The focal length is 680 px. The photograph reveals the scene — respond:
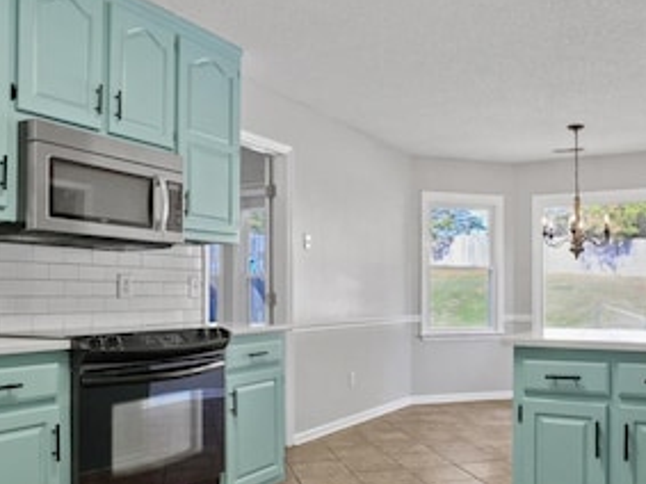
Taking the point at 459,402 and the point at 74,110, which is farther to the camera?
the point at 459,402

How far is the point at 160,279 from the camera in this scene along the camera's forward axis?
3797 mm

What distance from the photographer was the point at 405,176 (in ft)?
21.7

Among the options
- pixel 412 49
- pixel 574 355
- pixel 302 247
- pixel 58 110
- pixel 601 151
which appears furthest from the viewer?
pixel 601 151

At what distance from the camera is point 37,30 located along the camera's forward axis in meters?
2.89

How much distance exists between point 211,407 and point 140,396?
0.46 m

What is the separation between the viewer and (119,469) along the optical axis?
2.68m

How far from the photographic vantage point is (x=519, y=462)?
2.49m

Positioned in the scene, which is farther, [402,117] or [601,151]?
[601,151]

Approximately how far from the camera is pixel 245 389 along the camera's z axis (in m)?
3.41

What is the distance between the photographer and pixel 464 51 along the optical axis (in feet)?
12.7

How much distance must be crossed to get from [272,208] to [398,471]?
1.96 meters

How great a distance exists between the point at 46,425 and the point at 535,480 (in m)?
1.79

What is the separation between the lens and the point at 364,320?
5.70 metres

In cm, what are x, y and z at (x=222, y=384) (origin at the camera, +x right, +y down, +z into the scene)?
(-46, 68, 323)

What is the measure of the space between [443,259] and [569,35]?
134 inches

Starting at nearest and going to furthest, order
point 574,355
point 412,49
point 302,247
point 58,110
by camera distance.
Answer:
point 574,355
point 58,110
point 412,49
point 302,247

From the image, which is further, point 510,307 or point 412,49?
point 510,307

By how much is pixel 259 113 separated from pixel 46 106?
1867mm

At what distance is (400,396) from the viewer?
6305 mm

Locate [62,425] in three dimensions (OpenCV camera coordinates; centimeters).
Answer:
(-93, 68, 252)

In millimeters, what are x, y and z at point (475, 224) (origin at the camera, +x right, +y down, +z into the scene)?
(1574, -157, 6892)

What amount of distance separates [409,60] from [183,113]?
4.50ft
